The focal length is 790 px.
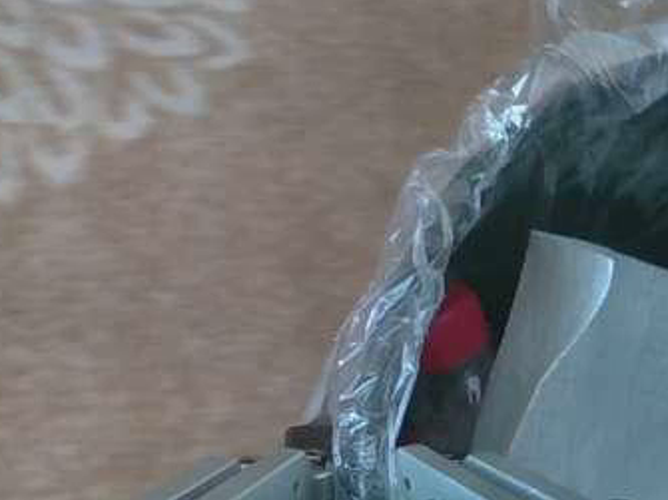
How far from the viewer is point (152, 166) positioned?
0.499 m

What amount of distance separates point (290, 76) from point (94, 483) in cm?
30.1

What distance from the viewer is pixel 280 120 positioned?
536 mm

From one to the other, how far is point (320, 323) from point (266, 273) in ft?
0.149

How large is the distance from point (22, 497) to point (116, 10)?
33.2 cm

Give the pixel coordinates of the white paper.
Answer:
[609,367]

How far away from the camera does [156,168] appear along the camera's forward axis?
499 millimetres

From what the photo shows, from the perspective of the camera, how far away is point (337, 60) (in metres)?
0.570

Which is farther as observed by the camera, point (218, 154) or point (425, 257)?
point (218, 154)

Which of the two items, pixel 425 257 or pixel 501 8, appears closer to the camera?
pixel 425 257

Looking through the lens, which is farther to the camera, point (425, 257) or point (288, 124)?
point (288, 124)

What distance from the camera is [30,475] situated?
0.403m

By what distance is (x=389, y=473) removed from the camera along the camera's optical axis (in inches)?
6.67

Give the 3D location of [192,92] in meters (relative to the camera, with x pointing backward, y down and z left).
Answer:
(-0.530, -0.107, 0.096)

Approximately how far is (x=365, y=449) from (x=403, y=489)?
1.2 centimetres

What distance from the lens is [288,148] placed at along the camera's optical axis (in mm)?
528

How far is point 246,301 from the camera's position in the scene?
47.4cm

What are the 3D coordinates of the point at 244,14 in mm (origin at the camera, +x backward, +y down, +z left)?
(-569, -171, 65)
